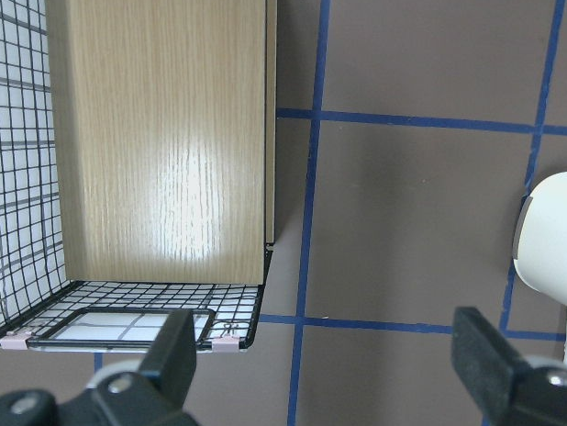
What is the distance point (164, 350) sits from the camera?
120mm

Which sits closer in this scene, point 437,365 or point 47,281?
point 47,281

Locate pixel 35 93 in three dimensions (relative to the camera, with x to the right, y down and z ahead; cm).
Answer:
(-24.0, -11.6, 41.2)

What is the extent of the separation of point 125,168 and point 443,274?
1.186 feet

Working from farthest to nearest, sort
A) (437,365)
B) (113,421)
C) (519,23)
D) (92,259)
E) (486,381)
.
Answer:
1. (437,365)
2. (519,23)
3. (92,259)
4. (486,381)
5. (113,421)

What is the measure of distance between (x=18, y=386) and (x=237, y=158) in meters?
0.40

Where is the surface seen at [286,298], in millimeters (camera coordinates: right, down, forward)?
(4, 100, 492)

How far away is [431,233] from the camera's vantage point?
0.48 metres

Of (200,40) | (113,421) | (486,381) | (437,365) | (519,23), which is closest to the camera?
(113,421)

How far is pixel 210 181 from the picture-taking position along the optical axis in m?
0.40

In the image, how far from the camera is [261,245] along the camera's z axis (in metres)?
0.42

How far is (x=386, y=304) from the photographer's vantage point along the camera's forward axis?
0.49 metres

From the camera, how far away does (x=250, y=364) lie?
1.652 feet

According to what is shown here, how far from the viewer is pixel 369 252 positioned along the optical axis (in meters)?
0.48

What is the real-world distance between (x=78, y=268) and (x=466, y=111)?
1.440 ft

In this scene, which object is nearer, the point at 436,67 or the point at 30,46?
the point at 30,46

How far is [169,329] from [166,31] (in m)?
0.33

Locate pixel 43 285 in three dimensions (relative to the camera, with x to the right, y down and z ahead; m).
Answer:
(-0.238, 0.073, 0.423)

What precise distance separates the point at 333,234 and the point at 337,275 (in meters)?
0.05

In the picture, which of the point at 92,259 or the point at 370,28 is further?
the point at 370,28

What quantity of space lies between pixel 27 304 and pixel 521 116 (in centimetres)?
54.2

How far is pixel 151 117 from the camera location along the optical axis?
393 mm

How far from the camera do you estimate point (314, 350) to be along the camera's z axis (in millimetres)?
500
